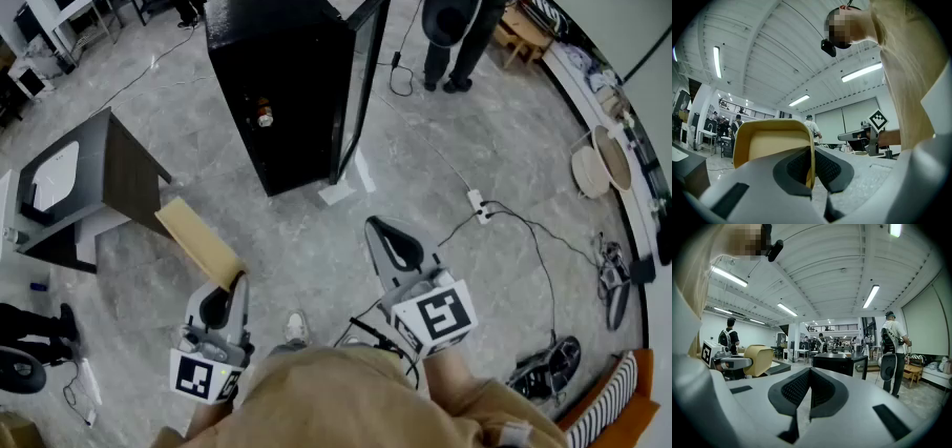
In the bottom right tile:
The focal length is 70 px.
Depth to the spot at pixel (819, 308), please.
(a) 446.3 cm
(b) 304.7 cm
b
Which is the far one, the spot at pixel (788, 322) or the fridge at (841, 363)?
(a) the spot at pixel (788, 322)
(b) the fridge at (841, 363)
a
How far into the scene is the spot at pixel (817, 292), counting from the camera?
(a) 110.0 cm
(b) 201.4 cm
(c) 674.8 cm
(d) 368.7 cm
b
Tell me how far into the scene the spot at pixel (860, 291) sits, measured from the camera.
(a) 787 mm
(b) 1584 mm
b
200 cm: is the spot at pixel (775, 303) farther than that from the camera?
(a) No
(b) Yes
b
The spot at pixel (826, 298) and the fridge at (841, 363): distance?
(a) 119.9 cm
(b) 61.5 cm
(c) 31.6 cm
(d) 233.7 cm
d
